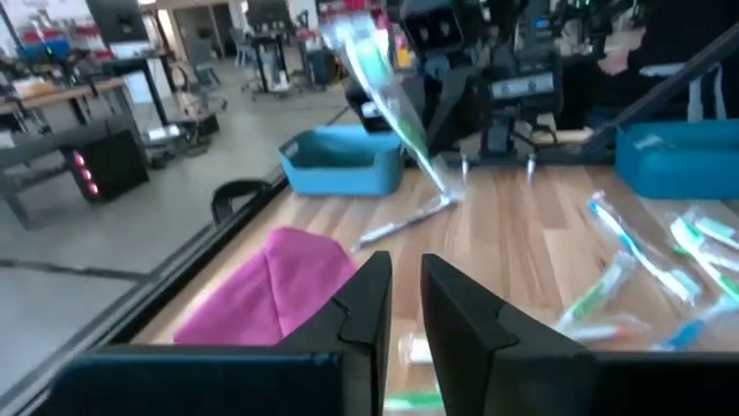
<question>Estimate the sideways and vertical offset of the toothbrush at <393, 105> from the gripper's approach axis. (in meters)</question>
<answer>right by 0.003, then up by 0.037</answer>
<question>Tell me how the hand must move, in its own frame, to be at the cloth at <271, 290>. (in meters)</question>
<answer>left by 0.118, then down by 0.161, then forward by 0.250</answer>
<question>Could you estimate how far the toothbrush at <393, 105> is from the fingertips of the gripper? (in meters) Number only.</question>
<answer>0.150</answer>
